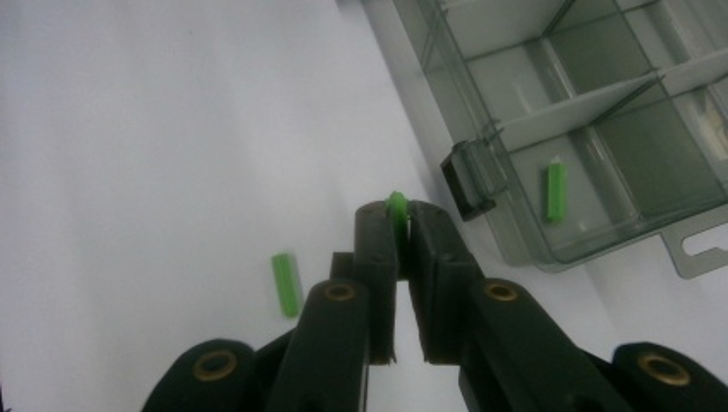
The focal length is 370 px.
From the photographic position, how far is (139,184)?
15.9cm

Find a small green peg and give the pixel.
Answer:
(395, 205)

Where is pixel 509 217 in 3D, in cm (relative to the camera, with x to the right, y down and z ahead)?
(4.9, 0.4, 12.6)

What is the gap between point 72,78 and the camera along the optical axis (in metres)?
0.169

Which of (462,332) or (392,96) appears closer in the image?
(462,332)

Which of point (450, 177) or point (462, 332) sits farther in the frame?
point (450, 177)

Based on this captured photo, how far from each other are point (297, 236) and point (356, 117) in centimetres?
5.8

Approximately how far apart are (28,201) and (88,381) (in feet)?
0.261

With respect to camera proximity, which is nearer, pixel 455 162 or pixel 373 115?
pixel 455 162

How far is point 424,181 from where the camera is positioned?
0.161m

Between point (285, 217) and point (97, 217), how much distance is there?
7.9cm

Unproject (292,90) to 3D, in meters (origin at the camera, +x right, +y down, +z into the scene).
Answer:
(-0.032, -0.053, 0.169)

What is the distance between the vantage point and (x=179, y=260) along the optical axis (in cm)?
15.3

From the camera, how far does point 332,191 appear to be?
0.524 feet

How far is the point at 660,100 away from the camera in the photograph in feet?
0.428

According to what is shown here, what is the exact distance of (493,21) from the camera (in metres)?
0.149

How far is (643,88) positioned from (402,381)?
14.0 cm

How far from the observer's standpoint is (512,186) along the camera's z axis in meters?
0.120
